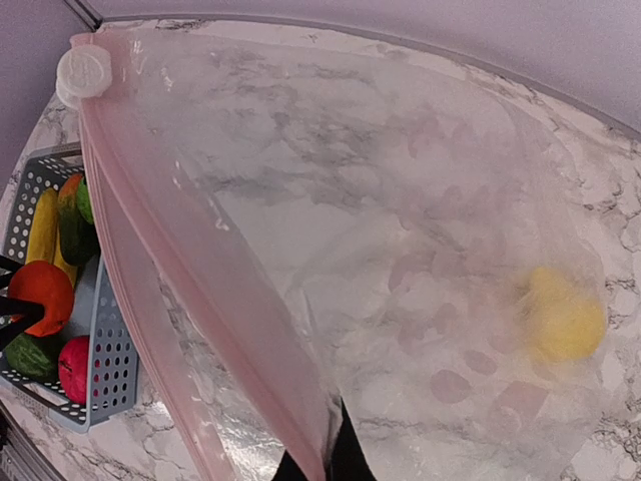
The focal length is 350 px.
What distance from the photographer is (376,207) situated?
0.322 metres

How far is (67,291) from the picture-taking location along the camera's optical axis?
28.0cm

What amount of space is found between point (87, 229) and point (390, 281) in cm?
33.0

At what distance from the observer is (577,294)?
26.3 centimetres

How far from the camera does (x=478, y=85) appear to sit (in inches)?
13.06

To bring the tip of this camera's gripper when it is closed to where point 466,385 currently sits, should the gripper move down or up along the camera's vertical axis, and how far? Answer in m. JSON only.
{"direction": "down", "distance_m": 0.080}

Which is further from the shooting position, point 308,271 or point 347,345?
point 308,271

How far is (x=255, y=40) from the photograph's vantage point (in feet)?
1.334

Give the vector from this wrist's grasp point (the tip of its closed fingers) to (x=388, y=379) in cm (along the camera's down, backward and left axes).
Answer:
(7.3, -19.0, -6.6)

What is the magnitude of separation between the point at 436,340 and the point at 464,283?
0.187 ft

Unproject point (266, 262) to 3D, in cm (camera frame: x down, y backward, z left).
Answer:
(2.4, -33.0, 4.4)

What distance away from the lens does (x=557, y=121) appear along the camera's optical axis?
0.998 ft

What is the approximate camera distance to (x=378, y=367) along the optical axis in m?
0.288

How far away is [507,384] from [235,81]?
1.460ft

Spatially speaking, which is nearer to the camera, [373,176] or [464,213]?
[464,213]

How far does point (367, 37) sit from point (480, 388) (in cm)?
40.5

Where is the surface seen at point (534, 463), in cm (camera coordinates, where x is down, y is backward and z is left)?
(21.6, -23.3, -21.2)

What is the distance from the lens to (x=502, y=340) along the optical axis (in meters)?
0.271

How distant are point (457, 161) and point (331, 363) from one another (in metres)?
0.227

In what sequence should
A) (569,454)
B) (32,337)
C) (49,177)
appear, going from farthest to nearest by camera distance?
(49,177), (32,337), (569,454)

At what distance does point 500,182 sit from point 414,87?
13.9 centimetres

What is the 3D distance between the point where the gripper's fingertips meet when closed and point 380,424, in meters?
0.223

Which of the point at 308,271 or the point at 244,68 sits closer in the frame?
the point at 308,271

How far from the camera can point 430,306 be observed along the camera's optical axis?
0.291 m

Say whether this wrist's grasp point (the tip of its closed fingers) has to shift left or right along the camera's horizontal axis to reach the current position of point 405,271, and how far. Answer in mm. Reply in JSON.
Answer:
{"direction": "right", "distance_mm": 83}

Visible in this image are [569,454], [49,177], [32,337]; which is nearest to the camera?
[569,454]

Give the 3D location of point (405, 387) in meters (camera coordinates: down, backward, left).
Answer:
(0.132, -0.279, -0.082)
